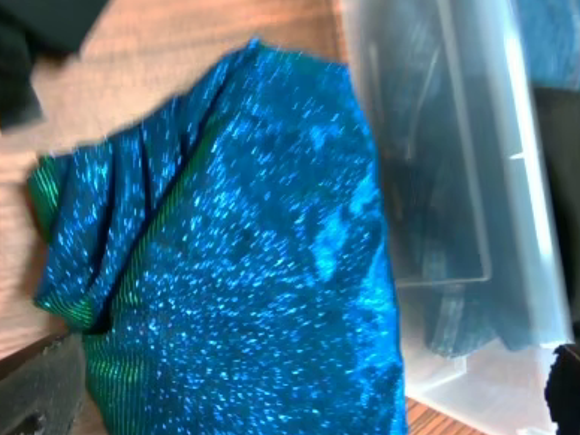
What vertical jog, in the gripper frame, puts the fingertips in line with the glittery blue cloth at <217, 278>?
1.6 in down
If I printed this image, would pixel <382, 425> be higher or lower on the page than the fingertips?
Lower
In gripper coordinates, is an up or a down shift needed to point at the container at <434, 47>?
Up
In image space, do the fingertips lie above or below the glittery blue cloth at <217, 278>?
Below
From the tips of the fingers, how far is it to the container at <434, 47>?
About 7.8 in
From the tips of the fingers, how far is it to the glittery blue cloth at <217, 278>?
About 3.9 in
